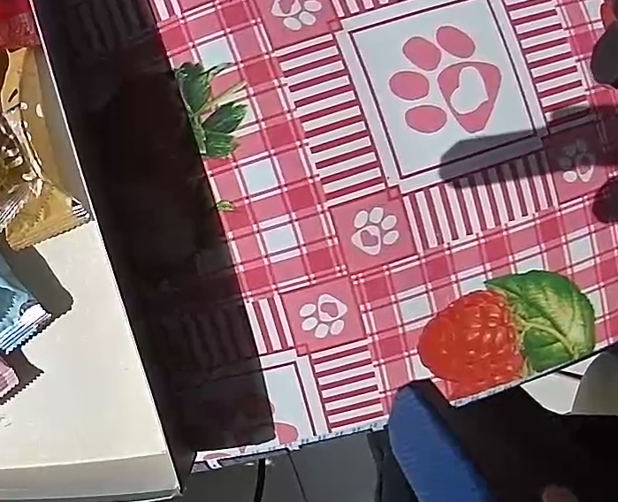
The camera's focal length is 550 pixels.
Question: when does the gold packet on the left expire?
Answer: can't tell from the photo

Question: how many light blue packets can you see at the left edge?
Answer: There is one light blue packet.

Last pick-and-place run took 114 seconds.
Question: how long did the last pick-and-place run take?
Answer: 114 seconds

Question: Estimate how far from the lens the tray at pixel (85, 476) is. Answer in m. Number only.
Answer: 0.231

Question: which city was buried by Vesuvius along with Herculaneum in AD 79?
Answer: Pompeii

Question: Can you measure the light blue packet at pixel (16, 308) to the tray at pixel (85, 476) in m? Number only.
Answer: 0.090

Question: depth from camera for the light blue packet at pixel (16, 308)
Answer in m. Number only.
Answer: 0.216

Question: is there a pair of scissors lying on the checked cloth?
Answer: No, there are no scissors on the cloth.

